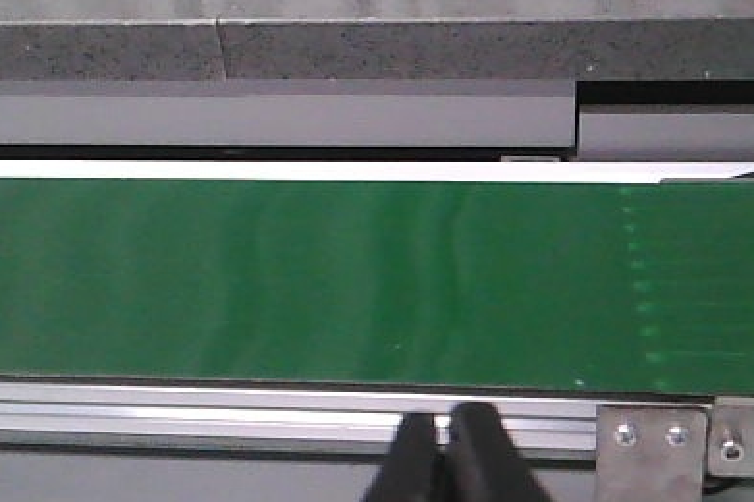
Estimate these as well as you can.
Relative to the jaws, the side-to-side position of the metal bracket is 6.5 cm to the right.
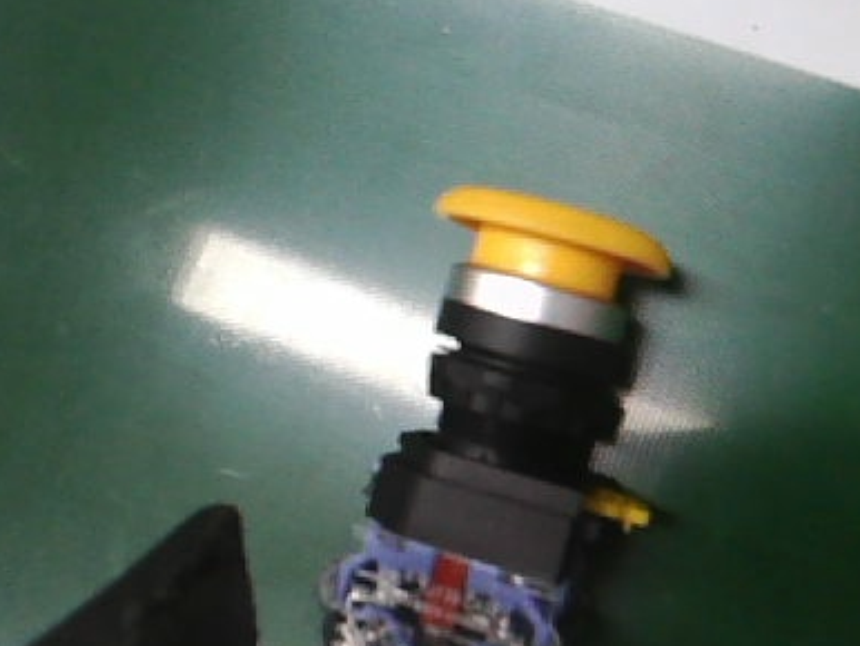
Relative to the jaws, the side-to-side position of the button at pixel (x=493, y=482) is 1.1 cm to the left.
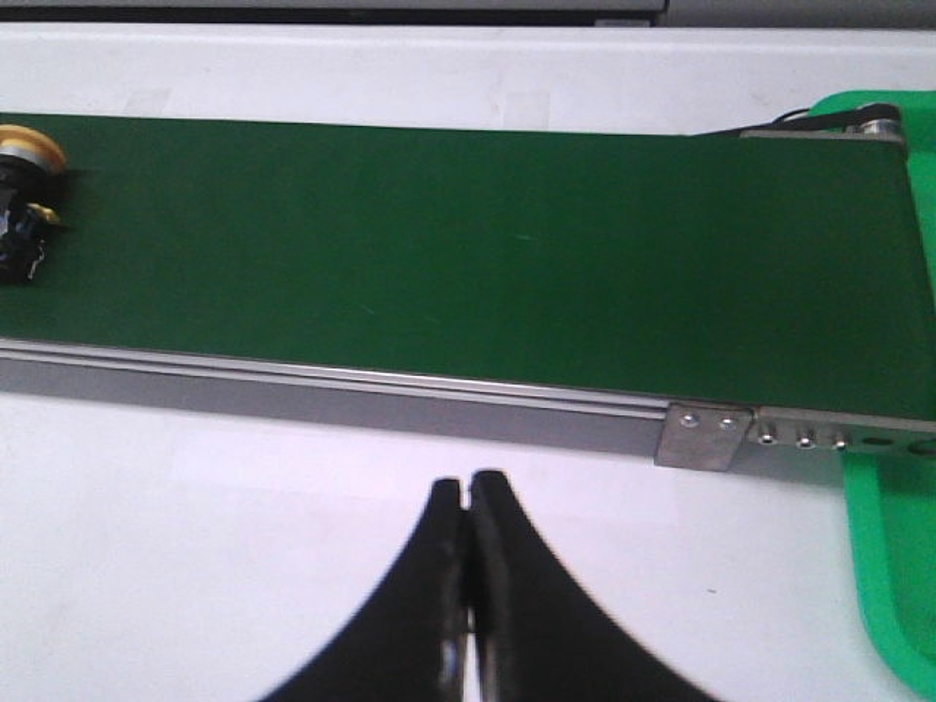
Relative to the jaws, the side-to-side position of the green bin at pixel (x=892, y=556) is 18.9 cm to the right.
